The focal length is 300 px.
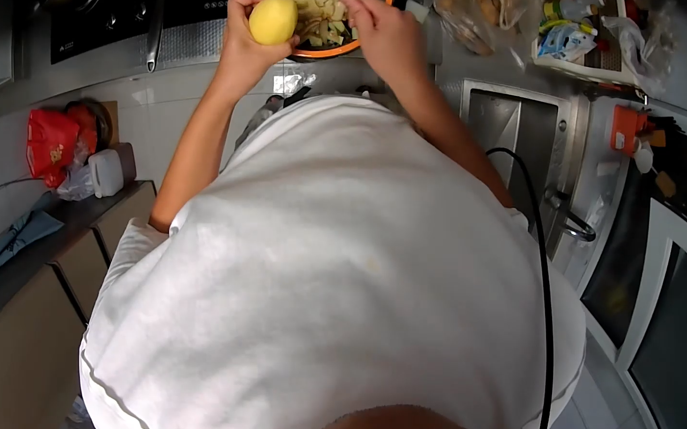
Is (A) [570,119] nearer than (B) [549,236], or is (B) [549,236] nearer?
(A) [570,119]

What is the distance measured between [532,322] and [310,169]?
250 mm

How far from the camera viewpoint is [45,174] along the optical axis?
35.32 inches

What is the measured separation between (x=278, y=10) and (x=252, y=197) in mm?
218

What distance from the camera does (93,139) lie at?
110.6 cm

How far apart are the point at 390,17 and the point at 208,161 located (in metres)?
0.298

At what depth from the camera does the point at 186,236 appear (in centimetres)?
22.4

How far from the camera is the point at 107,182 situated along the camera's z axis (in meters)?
1.155

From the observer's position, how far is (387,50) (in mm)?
310

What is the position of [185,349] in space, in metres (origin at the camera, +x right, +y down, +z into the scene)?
(-0.108, 0.098, 0.172)

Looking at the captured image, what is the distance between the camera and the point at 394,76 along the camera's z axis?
0.326 meters

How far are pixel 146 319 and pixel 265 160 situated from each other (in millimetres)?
207

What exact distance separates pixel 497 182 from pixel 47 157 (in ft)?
5.600

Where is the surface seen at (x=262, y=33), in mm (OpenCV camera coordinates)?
(-90, -212, 292)

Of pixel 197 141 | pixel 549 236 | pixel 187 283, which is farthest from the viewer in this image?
pixel 549 236

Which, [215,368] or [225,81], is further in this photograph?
[225,81]

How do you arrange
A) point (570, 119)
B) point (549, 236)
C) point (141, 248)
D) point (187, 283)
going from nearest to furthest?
point (187, 283) → point (141, 248) → point (570, 119) → point (549, 236)

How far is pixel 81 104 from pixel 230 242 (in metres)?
1.585

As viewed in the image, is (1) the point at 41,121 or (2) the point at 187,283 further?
(1) the point at 41,121

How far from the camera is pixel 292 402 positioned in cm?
14.7

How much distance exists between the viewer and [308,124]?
36.7cm

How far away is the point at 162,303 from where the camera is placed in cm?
19.3

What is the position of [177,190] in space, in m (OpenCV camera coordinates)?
(-0.226, -0.032, 0.360)
